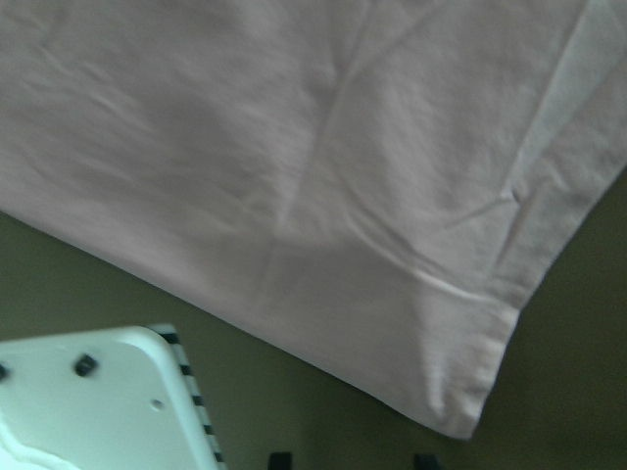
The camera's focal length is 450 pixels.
Give me the range from the camera to the point at [32, 360]. I need it in mm. Number only.
253
please estimate depth for the point at [14, 428]
I need it in mm. Number only.
275
How far is it from the point at [32, 360] over to the point at [569, 338]? I need it in mm. Number only.
274
How far apart, point to point, are the point at [14, 428] and the point at [260, 265]? I need it in mm. Number only.
203
What's the camera's distance to the point at [138, 207]? I need it in mm. Number only.
208
What is the distance between the camera and the point at [298, 219]? I need it in mm. Number only.
193
The point at [183, 227]: more than 400 millimetres from the lens or not?
No
Could you estimate how far the point at [260, 265] is from the camera? I need it in mm. Number only.
205
